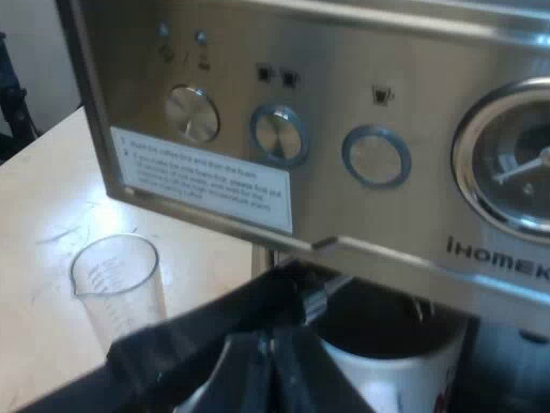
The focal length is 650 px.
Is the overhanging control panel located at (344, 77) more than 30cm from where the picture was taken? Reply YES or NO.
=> NO
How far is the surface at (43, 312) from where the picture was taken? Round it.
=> 51cm
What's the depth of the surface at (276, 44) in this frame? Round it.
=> 18cm
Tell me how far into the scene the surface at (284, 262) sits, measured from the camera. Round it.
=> 26cm
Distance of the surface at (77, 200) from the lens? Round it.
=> 62cm
